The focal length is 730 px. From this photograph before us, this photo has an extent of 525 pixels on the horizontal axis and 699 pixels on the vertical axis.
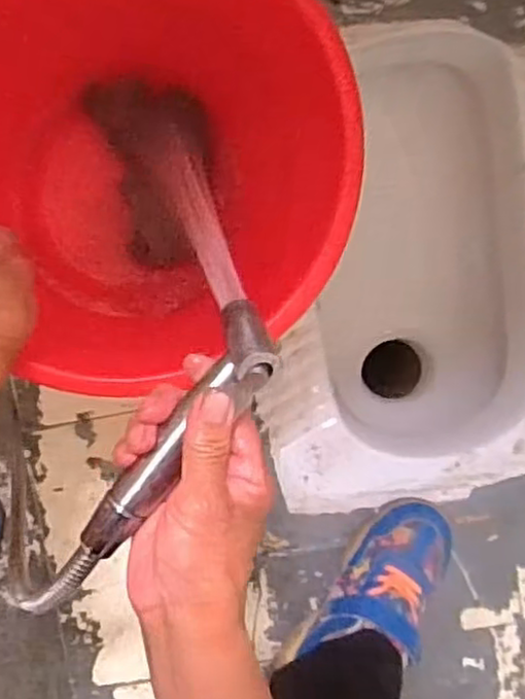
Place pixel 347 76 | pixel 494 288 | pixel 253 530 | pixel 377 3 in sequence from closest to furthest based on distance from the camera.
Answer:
pixel 253 530 → pixel 347 76 → pixel 377 3 → pixel 494 288

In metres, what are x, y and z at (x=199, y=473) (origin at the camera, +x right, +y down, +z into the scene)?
(-0.029, 0.057, 0.325)

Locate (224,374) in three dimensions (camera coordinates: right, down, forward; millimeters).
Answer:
(-19, 13, 345)

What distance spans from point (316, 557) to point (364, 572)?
2.45 inches

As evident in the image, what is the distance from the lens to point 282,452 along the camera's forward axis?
76.6cm

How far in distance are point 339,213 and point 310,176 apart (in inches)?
1.70

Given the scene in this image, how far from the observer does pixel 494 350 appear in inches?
33.11

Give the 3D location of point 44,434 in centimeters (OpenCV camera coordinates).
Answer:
(-22.7, 9.0, 73.1)

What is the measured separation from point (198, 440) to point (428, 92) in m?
0.598

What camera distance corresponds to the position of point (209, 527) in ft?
1.040

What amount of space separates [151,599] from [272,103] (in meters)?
0.361

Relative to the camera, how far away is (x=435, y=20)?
0.752 meters

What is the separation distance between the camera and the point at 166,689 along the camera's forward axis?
1.054ft

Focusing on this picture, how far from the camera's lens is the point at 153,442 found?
1.138 ft

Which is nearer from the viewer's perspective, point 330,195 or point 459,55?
point 330,195

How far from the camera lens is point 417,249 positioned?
0.876 meters

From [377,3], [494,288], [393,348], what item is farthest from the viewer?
[393,348]

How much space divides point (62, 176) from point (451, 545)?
540mm

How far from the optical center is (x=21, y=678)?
938 millimetres

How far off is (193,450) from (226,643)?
8.9 cm

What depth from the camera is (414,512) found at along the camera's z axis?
75.7 cm

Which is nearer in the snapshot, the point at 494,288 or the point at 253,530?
the point at 253,530

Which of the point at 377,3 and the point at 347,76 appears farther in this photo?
the point at 377,3
